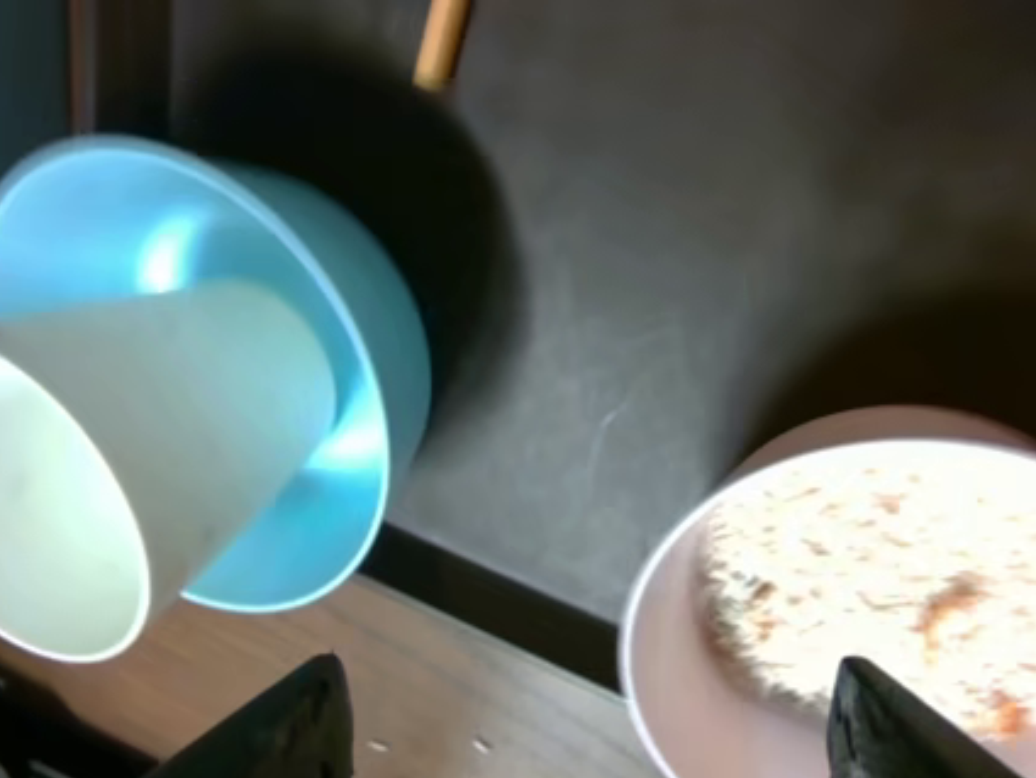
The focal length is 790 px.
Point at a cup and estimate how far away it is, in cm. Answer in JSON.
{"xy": [81, 437], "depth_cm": 14.9}
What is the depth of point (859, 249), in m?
0.178
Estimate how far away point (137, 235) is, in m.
0.210
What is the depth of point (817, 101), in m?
0.169
